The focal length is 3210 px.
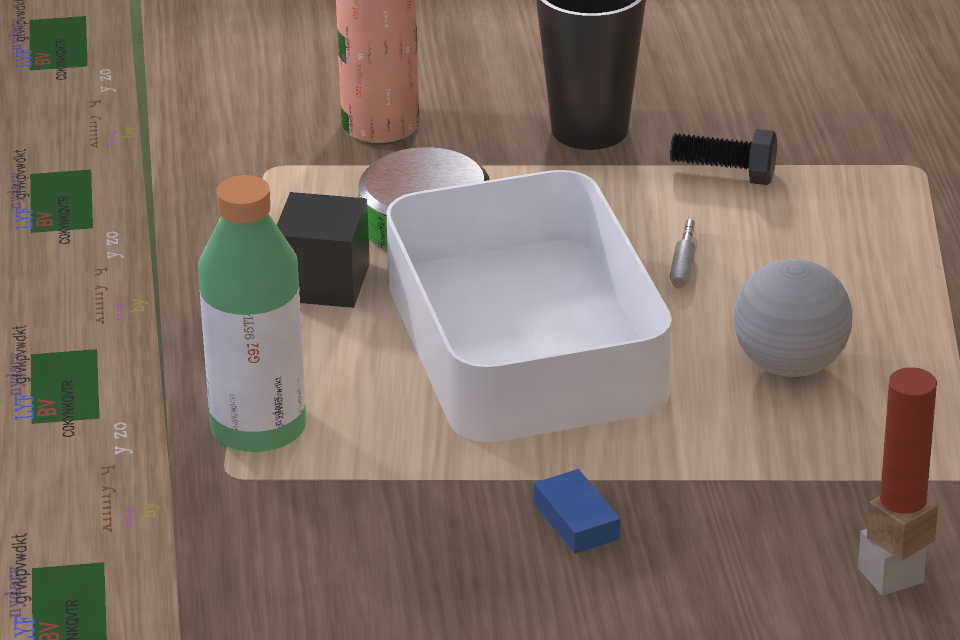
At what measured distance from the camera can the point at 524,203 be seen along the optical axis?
2039mm

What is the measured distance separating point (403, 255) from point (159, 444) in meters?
1.146

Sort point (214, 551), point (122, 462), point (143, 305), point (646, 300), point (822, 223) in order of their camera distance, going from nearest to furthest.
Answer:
point (214, 551)
point (646, 300)
point (822, 223)
point (122, 462)
point (143, 305)

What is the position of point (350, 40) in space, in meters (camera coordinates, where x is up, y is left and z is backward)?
(0.185, 0.086, -2.120)

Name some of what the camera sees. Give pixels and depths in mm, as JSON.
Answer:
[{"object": "ball", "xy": [793, 317], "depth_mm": 1896}, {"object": "bottle", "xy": [251, 323], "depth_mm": 1835}]

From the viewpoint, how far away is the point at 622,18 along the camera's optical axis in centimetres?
209.3

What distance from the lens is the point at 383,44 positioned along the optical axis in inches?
83.29

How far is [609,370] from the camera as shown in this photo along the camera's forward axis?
1.886 m

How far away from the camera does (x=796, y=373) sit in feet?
6.293

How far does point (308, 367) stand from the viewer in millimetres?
1957

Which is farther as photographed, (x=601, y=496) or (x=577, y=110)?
(x=577, y=110)

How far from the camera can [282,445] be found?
6.206 feet

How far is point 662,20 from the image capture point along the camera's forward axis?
2.297 metres

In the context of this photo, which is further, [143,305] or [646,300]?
[143,305]

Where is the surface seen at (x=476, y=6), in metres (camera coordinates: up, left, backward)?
(0.226, 0.003, -2.317)

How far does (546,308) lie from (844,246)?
20.5 centimetres

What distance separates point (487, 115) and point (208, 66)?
0.681 ft

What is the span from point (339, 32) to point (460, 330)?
0.851ft
